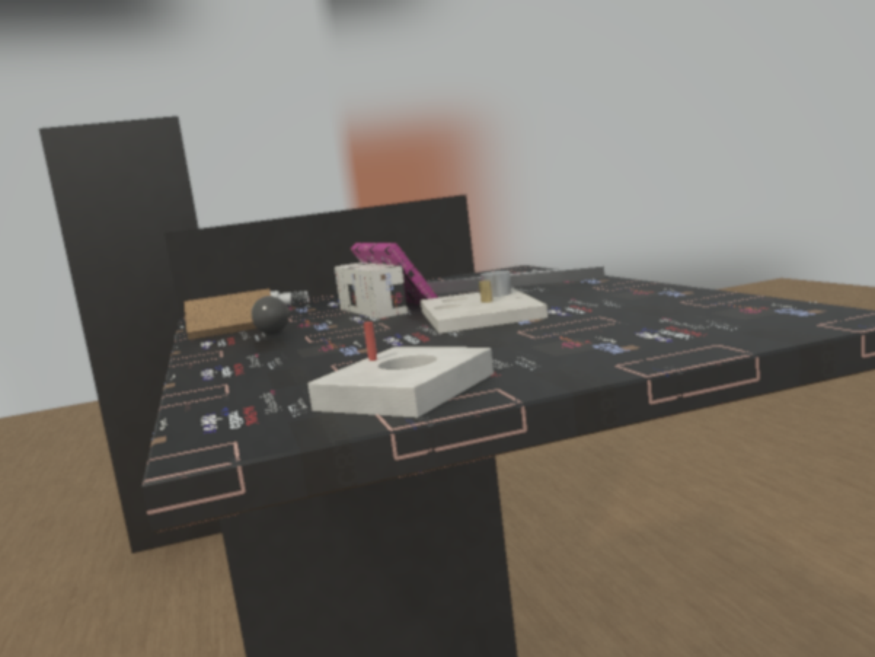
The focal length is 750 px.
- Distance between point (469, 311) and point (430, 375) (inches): 11.1
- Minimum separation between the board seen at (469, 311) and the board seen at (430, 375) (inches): 5.8
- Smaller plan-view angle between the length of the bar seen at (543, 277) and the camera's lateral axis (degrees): 12
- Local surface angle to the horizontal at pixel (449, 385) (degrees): 90
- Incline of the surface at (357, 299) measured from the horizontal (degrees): 90
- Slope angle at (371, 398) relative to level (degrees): 90
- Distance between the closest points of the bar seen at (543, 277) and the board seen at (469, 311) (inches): 4.2
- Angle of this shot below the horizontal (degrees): 10
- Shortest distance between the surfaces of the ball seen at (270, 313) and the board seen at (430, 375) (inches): 11.3
